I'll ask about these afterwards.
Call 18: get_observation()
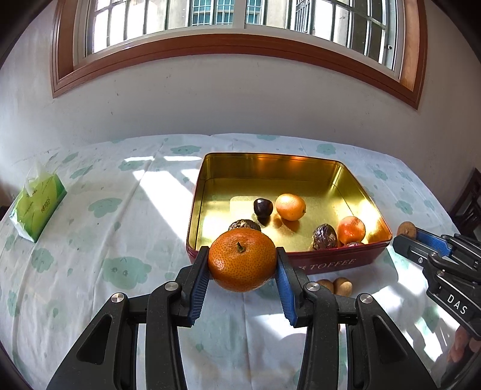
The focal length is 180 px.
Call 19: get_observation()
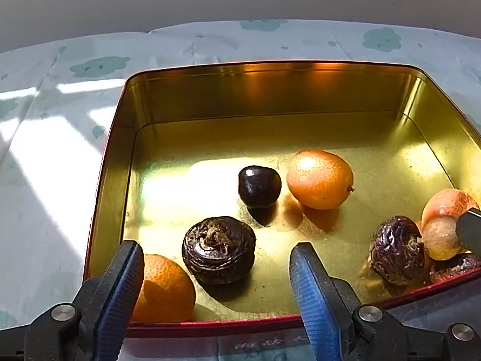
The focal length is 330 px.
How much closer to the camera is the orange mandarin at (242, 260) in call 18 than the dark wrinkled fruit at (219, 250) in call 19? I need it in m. 0.063
